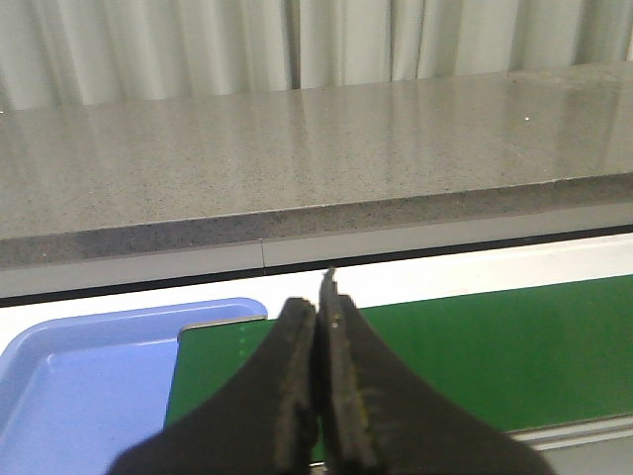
depth from camera for the spot at pixel column 417, row 403
(in centimeters)
7.1

How much is the distance from the spot at pixel column 417, row 403 to the spot at pixel column 157, row 226? (in centimeters)
55.3

Find the depth of the spot at pixel column 234, row 395. (in centimeters)
7.5

Please report the distance between the lens and the spot at pixel column 291, row 50. (in centimeters)
119.0

Work out how far the spot at pixel column 157, row 226 is from the camera's viewpoint. (in centimeters)
58.4

